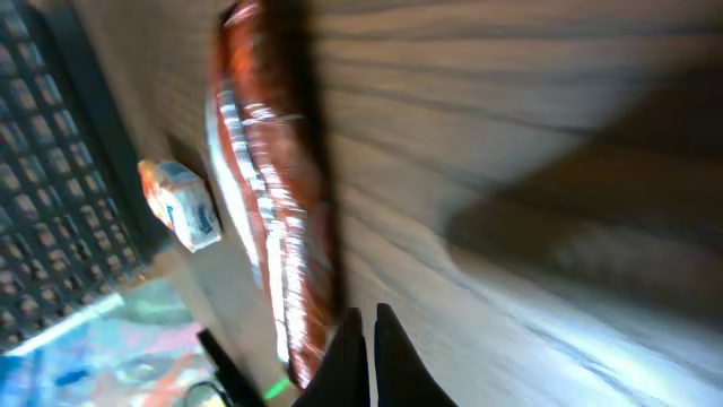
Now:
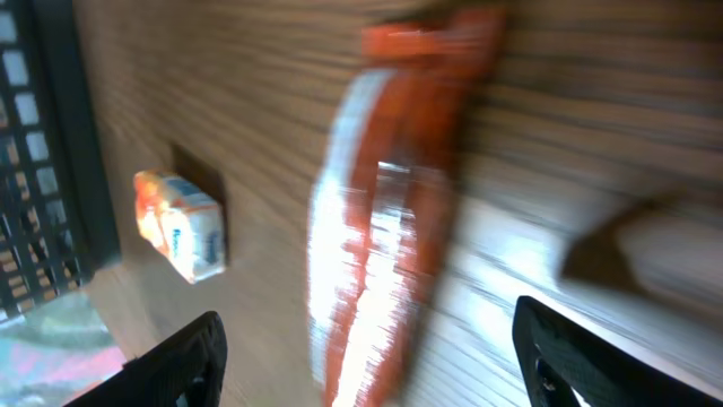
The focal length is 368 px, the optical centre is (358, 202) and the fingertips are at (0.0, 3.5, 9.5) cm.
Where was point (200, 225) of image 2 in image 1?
[186, 199]
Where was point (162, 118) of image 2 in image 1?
[154, 112]
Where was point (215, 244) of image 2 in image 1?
[205, 215]
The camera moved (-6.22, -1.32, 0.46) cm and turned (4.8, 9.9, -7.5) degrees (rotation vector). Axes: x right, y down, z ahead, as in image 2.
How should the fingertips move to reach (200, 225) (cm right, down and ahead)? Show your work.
Match in image 1: (186, 199)
Lens distortion: small
Without the rotation = (186, 199) rotated by (-4.8, -9.9, 7.5) degrees = (101, 202)
Parallax in x = 101 - 200 = -99 px
Pixels from centre = 101 - 358 = -257 px
Depth = (focal length × move right - pixels from centre × move ahead) / parallax = (368 × (-6.22) - (-257) × 0.46) / (-99) = (-2288.96 - (-118.22)) / (-99) = -2170.74 / (-99) = 21.9 cm
Right of the camera = (x - centre x) × depth / focal length = (200 - 358) × 21.9 / 368 = -9.4 cm
Down from the camera = (y - centre y) × depth / focal length = (225 - 202) × 21.9 / 368 = 1.4 cm
Offset = (right, down, depth) - fingertips = (-9.4, 1.4, 21.9) - (0.0, 3.5, 9.5) = (-9.4, -2.1, 12.4) cm
Between the fingers? no
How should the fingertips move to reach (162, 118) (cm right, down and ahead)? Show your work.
Match in image 1: (154, 112)
Lens distortion: small
Without the rotation = (154, 112) rotated by (-4.8, -9.9, 7.5) degrees = (81, 103)
Parallax in x = 81 - 162 = -81 px
Pixels from centre = 81 - 358 = -277 px
Depth = (focal length × move right - pixels from centre × move ahead) / parallax = (368 × (-6.22) - (-277) × 0.46) / (-81) = (-2288.96 - (-127.42)) / (-81) = -2161.54 / (-81) = 26.7 cm
Right of the camera ≈ -14.4 cm
Down from the camera ≈ -6.1 cm
Offset = (right, down, depth) - fingertips = (-14.4, -6.1, 26.7) - (0.0, 3.5, 9.5) = (-14.4, -9.6, 17.2) cm
Between the fingers? no
